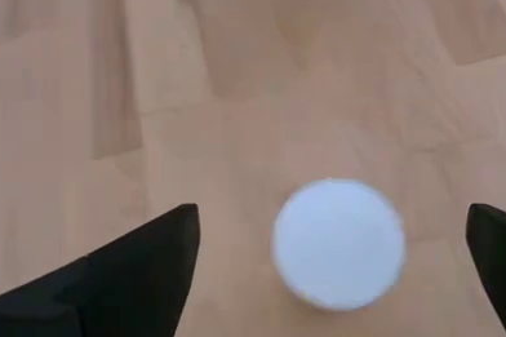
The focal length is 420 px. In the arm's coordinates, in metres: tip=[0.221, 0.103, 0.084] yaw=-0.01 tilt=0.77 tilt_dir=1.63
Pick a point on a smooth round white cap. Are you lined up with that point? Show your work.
Smooth round white cap: at (337, 230)
Spot straight below the gripper: (329, 244)
Error right in the image ≈ 0.003 m
Error up in the image ≈ 0.004 m
Image right, in the arm's axes = (cos(yaw), sin(yaw)) = (cos(-0.01), sin(-0.01)) = (1.000, -0.010)
Image up, in the arm's axes = (-sin(yaw), cos(yaw)) = (0.010, 1.000)
Move = error right × image right + error up × image up = 0.003 × (1.000, -0.010) + 0.004 × (0.010, 1.000) = (0.003, 0.004) m
Goal = tip + move = (0.221, 0.103) + (0.003, 0.004) = (0.224, 0.107) m
Distance to move = √(0.003² + 0.004²) = 0.005 m
Lined up (within 0.02 m)? 0.005 < 0.02, so yes
